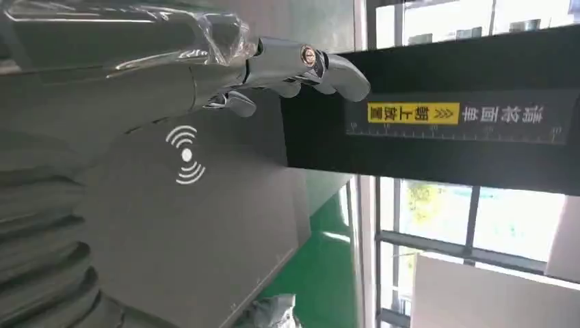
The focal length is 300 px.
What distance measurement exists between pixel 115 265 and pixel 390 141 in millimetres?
296

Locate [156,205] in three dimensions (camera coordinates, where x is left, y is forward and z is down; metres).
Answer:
(0.111, 0.249, 0.033)

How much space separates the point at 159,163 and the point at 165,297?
0.12 metres

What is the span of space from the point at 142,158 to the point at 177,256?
0.10 meters

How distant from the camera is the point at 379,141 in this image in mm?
352

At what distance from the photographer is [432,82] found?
301mm

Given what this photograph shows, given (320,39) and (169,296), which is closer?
(169,296)

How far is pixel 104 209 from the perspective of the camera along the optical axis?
20.8 centimetres

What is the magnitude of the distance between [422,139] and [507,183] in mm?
93

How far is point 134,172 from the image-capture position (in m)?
0.23

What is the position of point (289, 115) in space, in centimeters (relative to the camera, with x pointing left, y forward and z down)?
(-0.1, 40.4, -6.9)

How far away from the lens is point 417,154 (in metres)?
0.34

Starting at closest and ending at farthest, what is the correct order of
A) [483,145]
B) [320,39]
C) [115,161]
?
[115,161] → [483,145] → [320,39]

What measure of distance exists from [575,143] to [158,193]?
0.37 metres

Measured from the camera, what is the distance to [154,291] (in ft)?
0.83

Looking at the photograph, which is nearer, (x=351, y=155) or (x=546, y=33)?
(x=546, y=33)

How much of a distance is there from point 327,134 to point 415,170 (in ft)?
0.38

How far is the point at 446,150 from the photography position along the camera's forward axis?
0.32m

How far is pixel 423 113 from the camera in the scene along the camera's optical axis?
316 millimetres

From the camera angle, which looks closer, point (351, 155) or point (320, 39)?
point (351, 155)

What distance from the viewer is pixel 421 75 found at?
0.997ft

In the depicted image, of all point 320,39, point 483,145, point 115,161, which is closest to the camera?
point 115,161

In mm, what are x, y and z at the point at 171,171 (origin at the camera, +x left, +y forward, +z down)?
(103, 260, 5)
